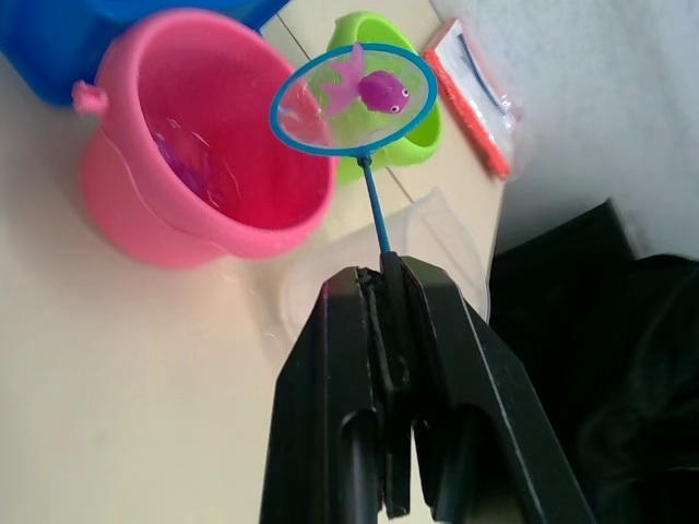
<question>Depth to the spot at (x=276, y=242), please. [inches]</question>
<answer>7.8 inches or so.</answer>
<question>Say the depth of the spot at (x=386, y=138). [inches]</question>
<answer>Around 7.6 inches.</answer>
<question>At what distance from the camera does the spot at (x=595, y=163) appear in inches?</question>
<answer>Roughly 36.6 inches.</answer>
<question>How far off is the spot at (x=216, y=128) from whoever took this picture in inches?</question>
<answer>Somewhere near 9.7 inches.</answer>
